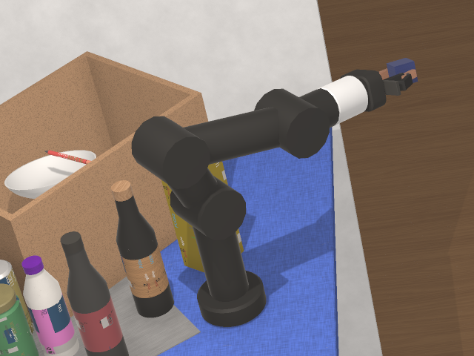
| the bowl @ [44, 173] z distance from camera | 246 cm. |
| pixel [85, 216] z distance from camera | 224 cm. |
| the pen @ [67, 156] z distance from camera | 239 cm. |
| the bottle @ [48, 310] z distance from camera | 214 cm. |
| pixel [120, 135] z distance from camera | 259 cm. |
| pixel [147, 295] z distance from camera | 222 cm. |
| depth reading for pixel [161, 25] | 260 cm. |
